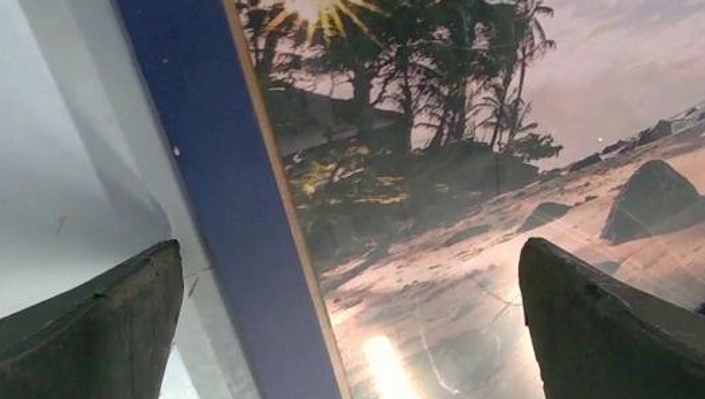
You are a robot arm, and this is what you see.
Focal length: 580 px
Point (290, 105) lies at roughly 0.153 meters from the camera.
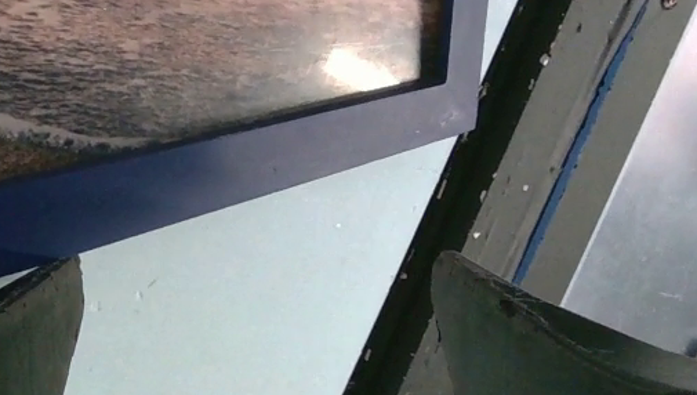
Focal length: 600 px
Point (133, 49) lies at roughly 0.145 meters from the camera.
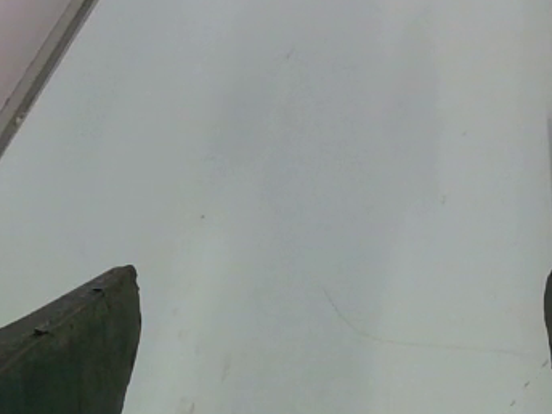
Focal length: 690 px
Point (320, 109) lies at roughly 0.510 meters from the camera.
